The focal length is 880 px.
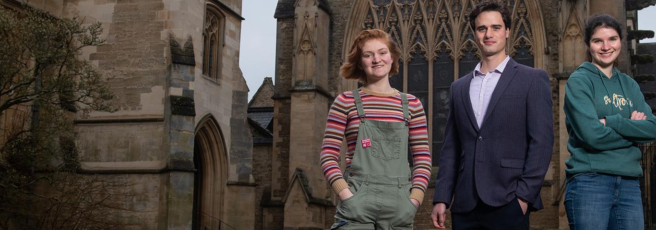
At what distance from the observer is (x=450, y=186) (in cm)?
410

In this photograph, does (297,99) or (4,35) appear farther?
(297,99)

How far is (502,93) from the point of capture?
408cm

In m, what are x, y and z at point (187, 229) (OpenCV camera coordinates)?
(-2.80, 2.28, 17.68)

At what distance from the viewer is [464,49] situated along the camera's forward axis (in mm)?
23194

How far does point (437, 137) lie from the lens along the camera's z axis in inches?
906

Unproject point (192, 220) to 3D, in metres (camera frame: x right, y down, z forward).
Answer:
(-2.98, 2.32, 19.59)

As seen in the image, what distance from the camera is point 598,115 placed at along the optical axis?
14.0 ft

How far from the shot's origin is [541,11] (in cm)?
2212

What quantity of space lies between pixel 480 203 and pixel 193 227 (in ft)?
54.7

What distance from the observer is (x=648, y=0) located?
2800 cm

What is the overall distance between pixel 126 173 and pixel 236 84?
3.97 metres

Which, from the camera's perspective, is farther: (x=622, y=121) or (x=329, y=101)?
(x=329, y=101)

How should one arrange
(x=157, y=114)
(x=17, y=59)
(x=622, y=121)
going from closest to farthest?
(x=622, y=121) → (x=17, y=59) → (x=157, y=114)

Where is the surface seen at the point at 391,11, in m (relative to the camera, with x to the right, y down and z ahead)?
(1.73, -2.80, 23.82)

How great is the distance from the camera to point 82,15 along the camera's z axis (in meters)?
19.3

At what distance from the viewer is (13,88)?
45.3 feet

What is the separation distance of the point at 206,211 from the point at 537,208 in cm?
1678

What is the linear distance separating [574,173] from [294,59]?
18.9 m

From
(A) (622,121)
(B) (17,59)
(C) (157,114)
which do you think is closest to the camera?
(A) (622,121)

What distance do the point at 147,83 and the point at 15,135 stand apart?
433 centimetres

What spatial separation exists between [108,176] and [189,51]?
3082 mm

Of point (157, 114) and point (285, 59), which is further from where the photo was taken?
point (285, 59)
